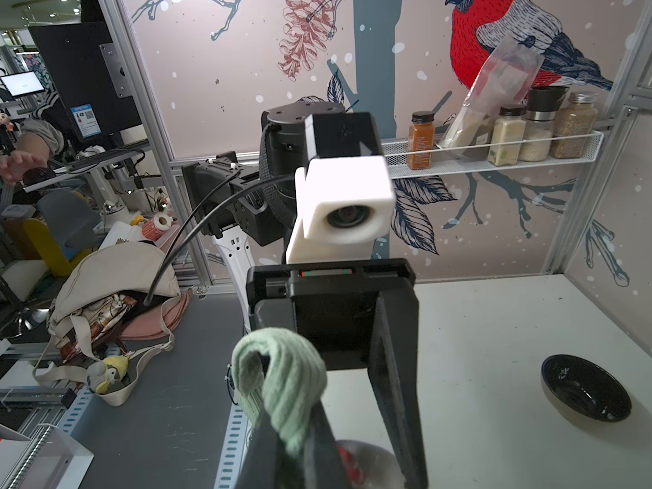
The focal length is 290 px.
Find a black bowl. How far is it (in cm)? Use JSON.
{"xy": [577, 380], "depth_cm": 53.4}
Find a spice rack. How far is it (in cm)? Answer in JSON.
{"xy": [447, 164], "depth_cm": 62.9}
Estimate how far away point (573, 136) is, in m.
0.575
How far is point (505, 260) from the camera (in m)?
0.859
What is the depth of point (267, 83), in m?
0.663
